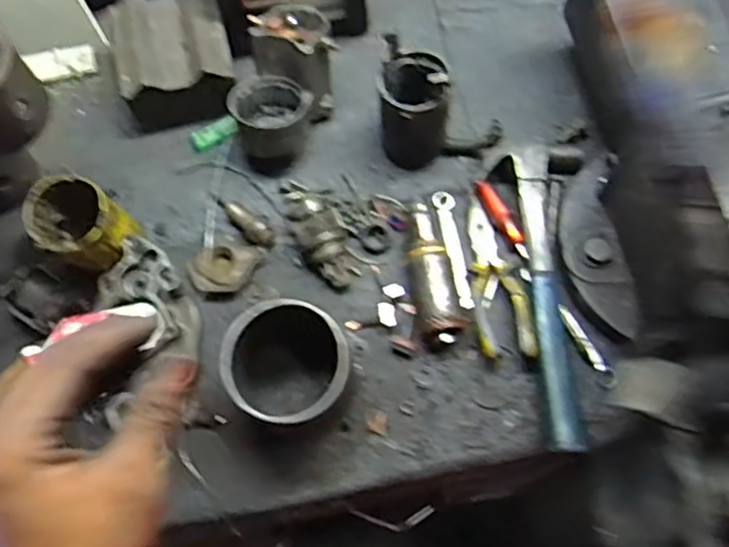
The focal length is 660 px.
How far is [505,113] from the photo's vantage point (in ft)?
2.561

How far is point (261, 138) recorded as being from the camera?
741mm

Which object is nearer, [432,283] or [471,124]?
[432,283]

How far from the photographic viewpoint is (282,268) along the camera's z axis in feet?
2.372

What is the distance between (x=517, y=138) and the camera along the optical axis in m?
0.746

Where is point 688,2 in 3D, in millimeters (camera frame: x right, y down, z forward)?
(316, -264, 641)

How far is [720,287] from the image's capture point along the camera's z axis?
260 mm

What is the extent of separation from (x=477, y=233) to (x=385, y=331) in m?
0.147

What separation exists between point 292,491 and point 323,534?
2.697 feet

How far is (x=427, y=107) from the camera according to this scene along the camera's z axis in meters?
0.650

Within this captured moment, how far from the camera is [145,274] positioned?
0.666 m

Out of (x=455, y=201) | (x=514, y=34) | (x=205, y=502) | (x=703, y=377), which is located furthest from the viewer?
(x=514, y=34)

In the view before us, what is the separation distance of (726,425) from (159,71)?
0.651 metres

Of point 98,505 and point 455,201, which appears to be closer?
point 98,505

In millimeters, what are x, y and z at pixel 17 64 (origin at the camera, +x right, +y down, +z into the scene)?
(-296, -178, 562)

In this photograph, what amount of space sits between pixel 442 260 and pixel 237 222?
227mm

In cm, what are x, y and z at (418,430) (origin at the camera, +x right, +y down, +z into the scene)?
(5.3, 15.6, 65.6)

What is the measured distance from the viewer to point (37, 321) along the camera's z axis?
2.229 ft

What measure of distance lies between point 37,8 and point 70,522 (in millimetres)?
846

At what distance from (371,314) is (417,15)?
1.260 feet

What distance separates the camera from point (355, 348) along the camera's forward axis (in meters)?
0.689

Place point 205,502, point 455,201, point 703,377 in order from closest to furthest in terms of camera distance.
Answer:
point 703,377 → point 205,502 → point 455,201
